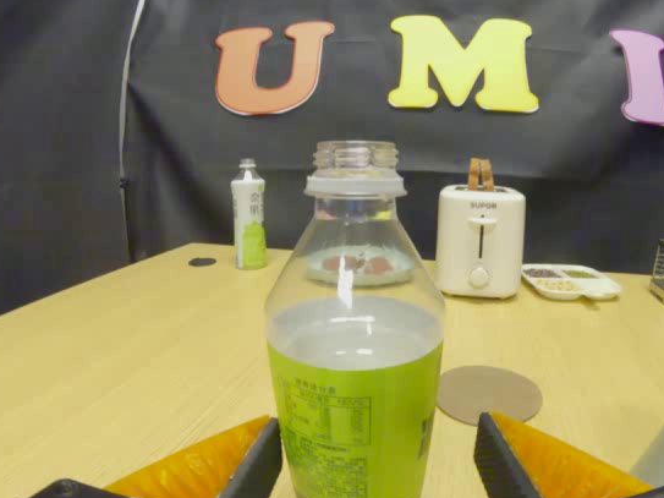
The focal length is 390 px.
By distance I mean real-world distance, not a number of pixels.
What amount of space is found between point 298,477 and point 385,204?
0.121 meters

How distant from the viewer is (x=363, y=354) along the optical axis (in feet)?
0.353

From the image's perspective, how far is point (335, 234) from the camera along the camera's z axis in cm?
12.4

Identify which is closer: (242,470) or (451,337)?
(242,470)

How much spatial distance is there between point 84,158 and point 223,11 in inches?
22.38

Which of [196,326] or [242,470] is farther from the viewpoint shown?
[196,326]

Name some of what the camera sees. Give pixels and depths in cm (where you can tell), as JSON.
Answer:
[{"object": "shallow dish", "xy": [570, 280], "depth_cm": 53.8}, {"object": "round brown coaster", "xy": [490, 393], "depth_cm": 27.2}, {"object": "white toaster", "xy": [481, 240], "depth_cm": 50.1}, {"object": "clear uncapped bottle", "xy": [356, 359]}, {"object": "wooden table", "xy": [106, 370], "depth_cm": 31.1}]

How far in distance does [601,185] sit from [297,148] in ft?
2.277

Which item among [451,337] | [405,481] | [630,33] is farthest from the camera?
[630,33]

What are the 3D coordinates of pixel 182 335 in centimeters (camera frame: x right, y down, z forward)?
(-16.7, 10.6, 40.2)

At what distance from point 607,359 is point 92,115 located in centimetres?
114.7

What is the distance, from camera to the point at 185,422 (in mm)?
244

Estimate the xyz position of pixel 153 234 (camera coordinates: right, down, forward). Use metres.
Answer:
(-0.483, -0.050, 0.983)

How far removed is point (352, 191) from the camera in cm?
12.2

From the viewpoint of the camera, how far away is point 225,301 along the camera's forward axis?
1.706 ft

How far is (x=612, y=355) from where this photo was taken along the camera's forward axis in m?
0.310

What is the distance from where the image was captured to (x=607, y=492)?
6.4 centimetres

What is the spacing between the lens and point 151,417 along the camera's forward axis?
0.807ft
